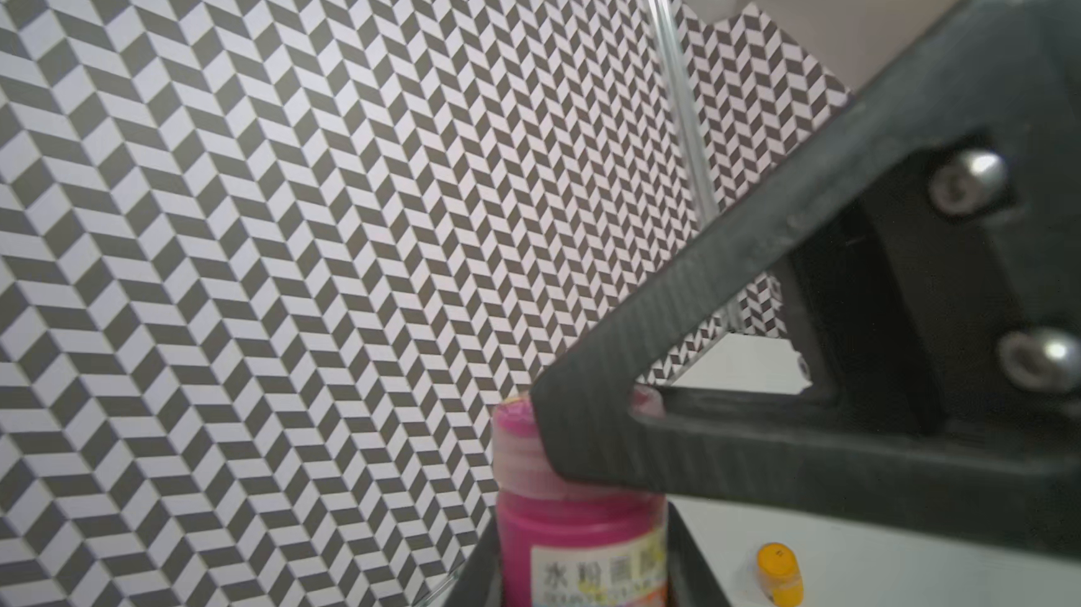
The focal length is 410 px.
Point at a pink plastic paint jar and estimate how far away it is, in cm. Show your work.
Position in the image: (579, 534)
Endpoints: (496, 509), (665, 507)
Size in pixels = sqrt((665 - 496)^2 + (509 - 507)^2) = 169 px
Physical size ≈ 3.0 cm
Depth = focal length * physical size / size in pixels = 410 * 3.0 / 169 = 7.3 cm
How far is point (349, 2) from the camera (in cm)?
44.4
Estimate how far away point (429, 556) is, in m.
0.077
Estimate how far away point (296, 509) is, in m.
0.428
